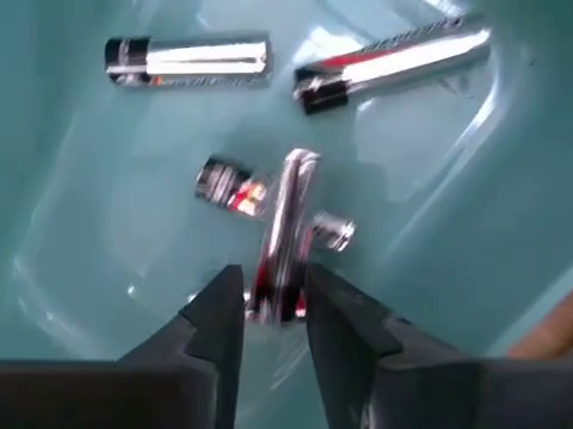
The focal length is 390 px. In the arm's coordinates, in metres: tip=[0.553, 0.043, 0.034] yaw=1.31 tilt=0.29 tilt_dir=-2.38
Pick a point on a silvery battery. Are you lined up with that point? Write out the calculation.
Silvery battery: at (221, 60)
Spot straight below the gripper: (271, 284)
Gap right in the picture ~ -0.018 m
Gap up in the picture ~ 0.063 m
Picture right, in the arm's axes = (cos(yaw), sin(yaw)) = (cos(1.31), sin(1.31)) = (0.258, 0.966)
Picture up, in the arm's axes = (-sin(yaw), cos(yaw)) = (-0.966, 0.258)
Move = gap right * picture right + gap up * picture up = -0.018 * (0.258, 0.966) + 0.063 * (-0.966, 0.258) = (-0.066, -0.001) m
New position = tip + move = (0.553, 0.043) + (-0.066, -0.001) = (0.487, 0.042) m
Distance to move = sqrt((-0.066)**2 + (-0.001)**2) = 0.066 m
Lined up (within 0.02 m)? 0.066 >= 0.02, so no
